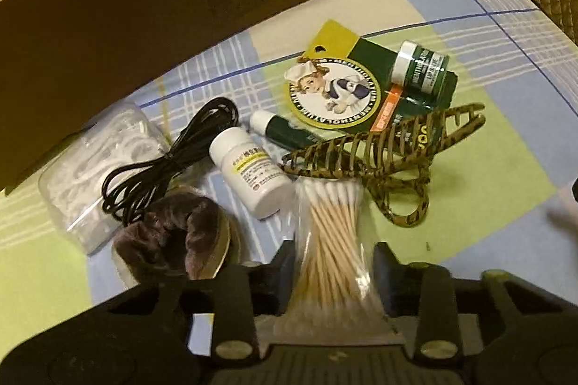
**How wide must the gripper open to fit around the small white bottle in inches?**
Around 1.0 inches.

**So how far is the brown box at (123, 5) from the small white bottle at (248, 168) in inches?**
Around 5.1 inches.

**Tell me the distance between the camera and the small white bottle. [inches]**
Around 6.7 inches.

